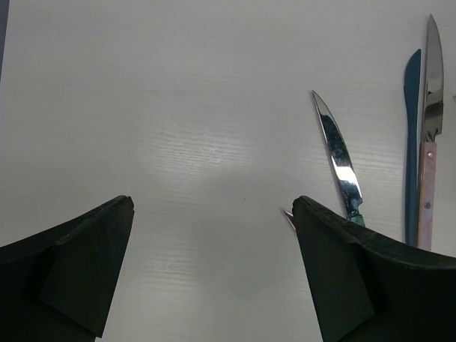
Which way is the pink-handled knife near (432, 121) from the fingertips, left or right, and how far in centimetres? Just the number. Use signs: + is right. 20.1
How far ahead of your fingertips is the pink-handled knife near (432, 121), counting only the way the gripper faces in centimetres? Just the number. 12.0
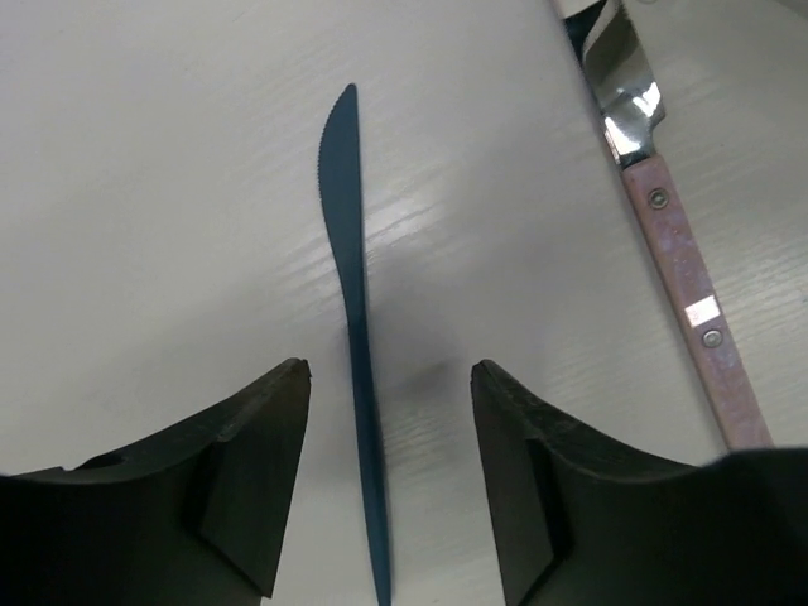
Which way is the pink-handled knife near (612, 62) from the fingertips, left or right, and how far in centimetres? Just the number. Positive means right. 6.6
How far ahead of your fingertips is the pink-handled knife near (612, 62), counting only the way the gripper faces in centimetres? Just the number. 6.5
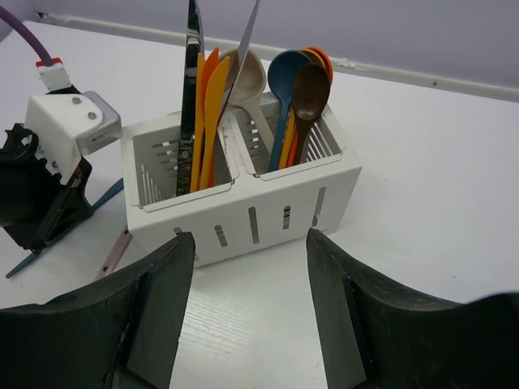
Which way is the grey serrated knife near (195, 32) from the fingertips, left or right, and how far in centimetres? Just the number. Use signs: + is right. -4.7
How far ahead of your fingertips is the blue spoon near (284, 69), counting only the way the gripper faces in centimetres? Just the number. 17.9
